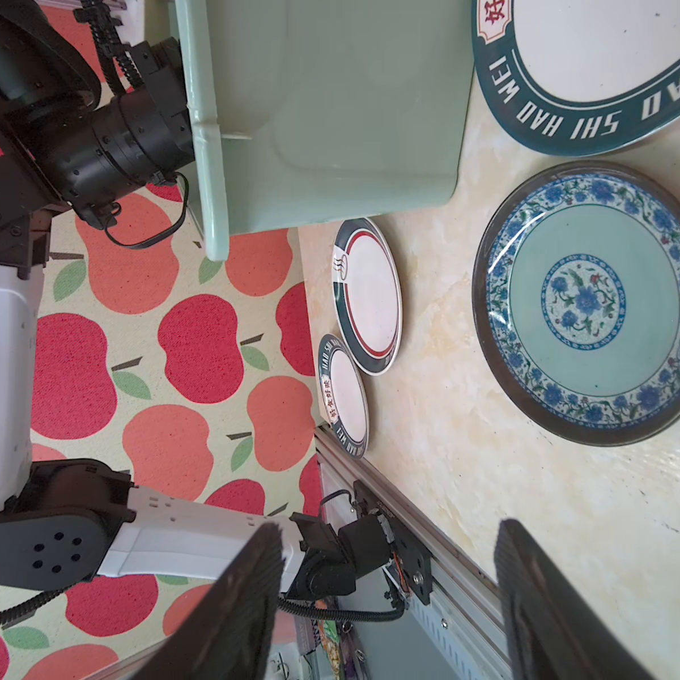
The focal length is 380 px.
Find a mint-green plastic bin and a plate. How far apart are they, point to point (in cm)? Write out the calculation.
Mint-green plastic bin: at (326, 86), depth ≈ 21.9 cm
Plate: at (594, 281), depth ≈ 21.7 cm
Difference in the image plane ≈ 18.7 cm
Depth difference = 21.9 - 21.7 = 0.2 cm
Distance = √(difference in the image plane² + depth difference²) = √(18.7² + 0.2²) = 18.7 cm
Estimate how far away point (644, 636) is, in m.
0.23
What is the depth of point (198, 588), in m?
0.72
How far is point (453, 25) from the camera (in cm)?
25.0
